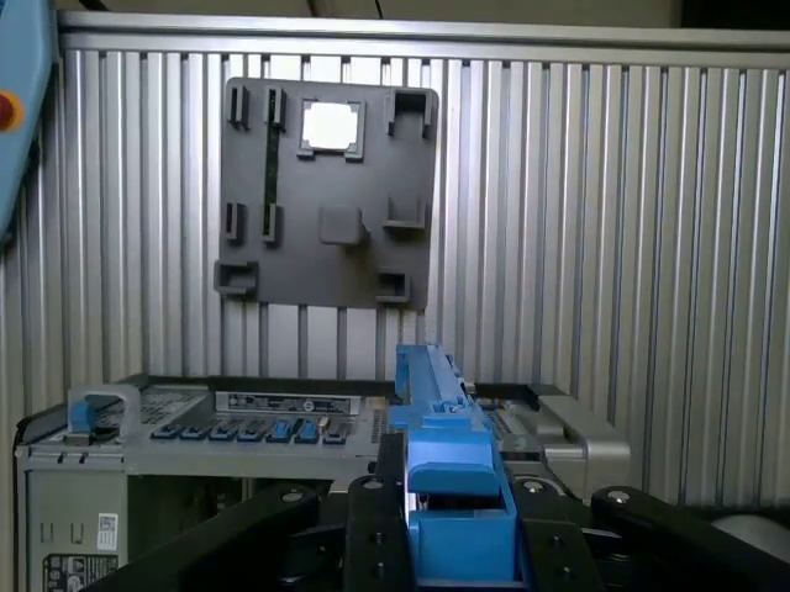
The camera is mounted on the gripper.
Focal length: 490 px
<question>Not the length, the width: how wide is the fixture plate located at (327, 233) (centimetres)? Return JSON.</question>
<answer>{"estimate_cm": 20.4}</answer>
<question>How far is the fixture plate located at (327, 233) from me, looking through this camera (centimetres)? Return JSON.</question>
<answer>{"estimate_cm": 34.1}</answer>
